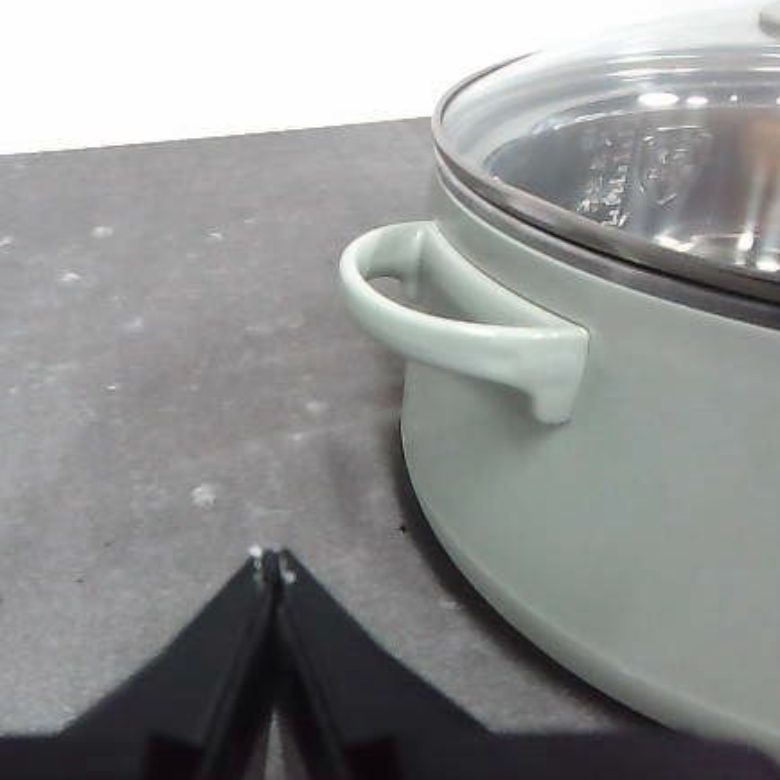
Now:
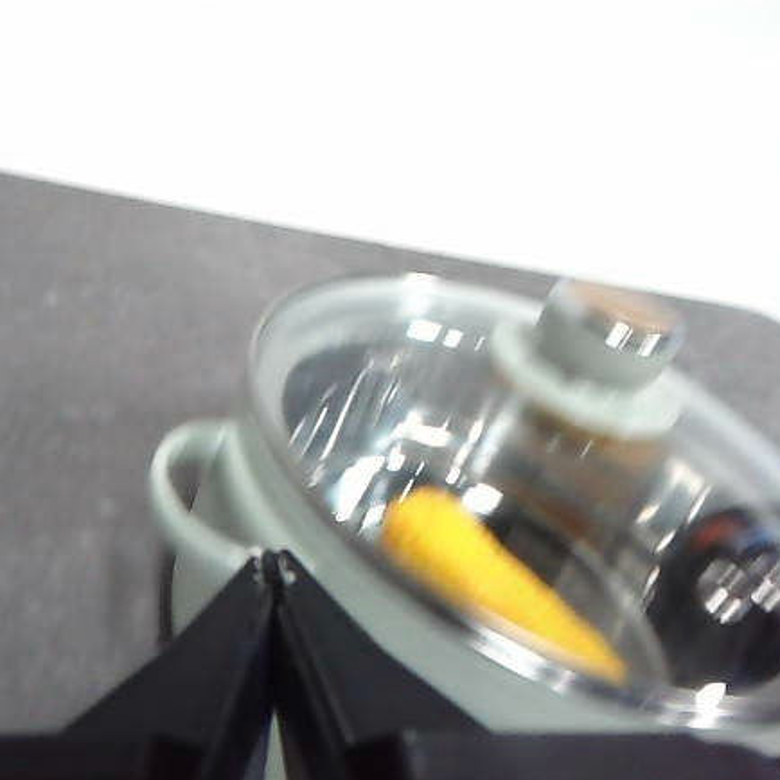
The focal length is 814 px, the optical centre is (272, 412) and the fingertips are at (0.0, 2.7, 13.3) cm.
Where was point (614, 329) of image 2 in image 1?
out of view
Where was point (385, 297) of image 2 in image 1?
[592, 53]
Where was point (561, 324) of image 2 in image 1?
out of view
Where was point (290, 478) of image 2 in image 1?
[528, 218]
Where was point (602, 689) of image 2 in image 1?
out of view
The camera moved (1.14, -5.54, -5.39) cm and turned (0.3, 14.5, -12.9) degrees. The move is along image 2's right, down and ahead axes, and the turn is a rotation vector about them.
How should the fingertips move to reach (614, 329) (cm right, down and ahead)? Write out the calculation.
In image 1: out of view, so can't triangulate
Depth by eye ≈ 26.9 cm
Right of the camera = (x − centre x) × depth / focal length = (614 − 272) × 26.9 / 814 = 11.3 cm
Down from the camera = (y − centre y) × depth / focal length = (329 − 412) × 26.9 / 814 = -2.7 cm
From the fingertips = (right, down, depth) − fingertips = (11.3, -2.7, 26.9) − (0.0, 2.7, 13.3) = (11.3, -5.4, 13.6) cm
Between the fingers? no
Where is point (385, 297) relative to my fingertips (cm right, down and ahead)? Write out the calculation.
In image 1: (592, 53)
Lens distortion: small
Without the rotation = (592, 53) rotated by (-0.3, -14.5, 12.9) degrees = (437, 136)
Shift in y = 136 − 297 = -161 px
Pixels from centre = 136 − 412 = -276 px
Depth = (focal length × move down − pixels from centre × move ahead) / shift = (814 × (-5.54) − (-276) × (-5.39)) / (-161) = (-4509.56 − 1487.64) / (-161) = -5997.2 / (-161) = 37.2 cm
Right of the camera = (x − centre x) × depth / focal length = (385 − 272) × 37.2 / 814 = 5.2 cm
Down from the camera = (y − centre y) × depth / focal length = (297 − 412) × 37.2 / 814 = -5.3 cm
From the fingertips = (right, down, depth) − fingertips = (5.2, -5.3, 37.2) − (0.0, 2.7, 13.3) = (5.2, -8.0, 23.9) cm
Between the fingers? no
